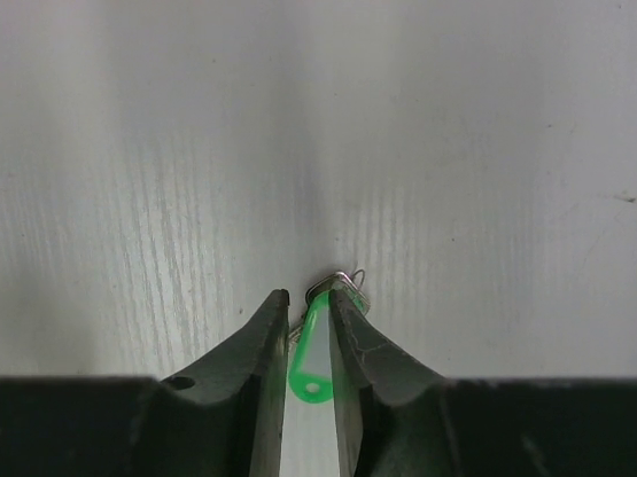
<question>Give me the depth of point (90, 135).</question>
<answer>16.6cm</answer>
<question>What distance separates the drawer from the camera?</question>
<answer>Not in this picture</answer>
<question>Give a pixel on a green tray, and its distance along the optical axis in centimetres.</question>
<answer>Not in this picture</answer>
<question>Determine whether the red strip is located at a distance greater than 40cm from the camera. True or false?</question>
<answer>Not in view</answer>
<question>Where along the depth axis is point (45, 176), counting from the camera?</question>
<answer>16.7cm</answer>
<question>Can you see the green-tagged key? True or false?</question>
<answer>True</answer>
